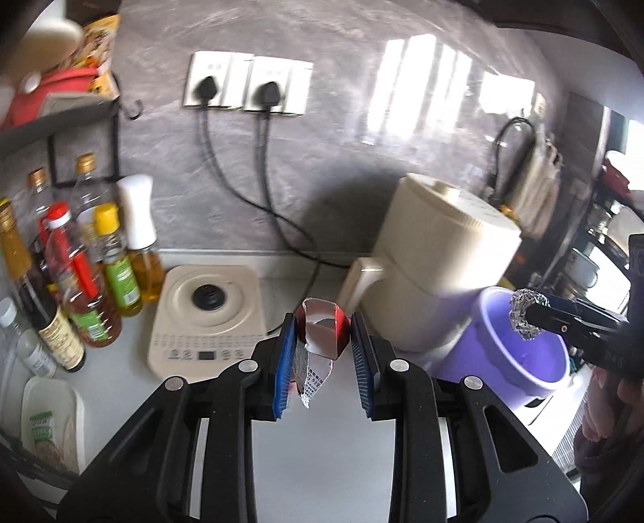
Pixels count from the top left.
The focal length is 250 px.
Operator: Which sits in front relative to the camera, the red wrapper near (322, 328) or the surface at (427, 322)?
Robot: Should be the red wrapper near (322, 328).
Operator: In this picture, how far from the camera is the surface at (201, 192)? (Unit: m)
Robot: Looks like 0.357 m.
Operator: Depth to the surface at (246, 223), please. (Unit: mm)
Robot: Around 414 mm.
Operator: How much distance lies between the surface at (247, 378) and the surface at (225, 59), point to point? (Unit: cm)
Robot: The distance is about 37.3 cm.
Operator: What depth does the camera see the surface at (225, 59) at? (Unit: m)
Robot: About 0.240 m from the camera.
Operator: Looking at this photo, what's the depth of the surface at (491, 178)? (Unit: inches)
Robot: That's 19.6 in.
